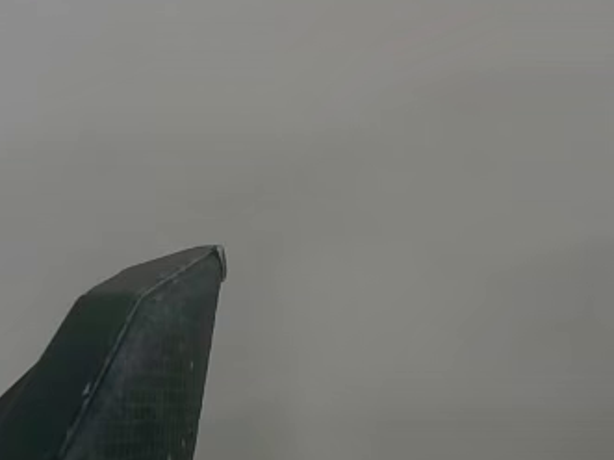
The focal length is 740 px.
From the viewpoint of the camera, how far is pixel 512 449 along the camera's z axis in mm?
100

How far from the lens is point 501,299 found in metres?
0.111

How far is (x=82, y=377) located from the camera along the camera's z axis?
2.63 inches

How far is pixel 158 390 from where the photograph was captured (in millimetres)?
78

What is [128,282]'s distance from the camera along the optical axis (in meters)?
0.081

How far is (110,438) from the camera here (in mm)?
67

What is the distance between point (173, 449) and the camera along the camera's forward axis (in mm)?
81

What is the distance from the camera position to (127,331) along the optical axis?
0.072 m
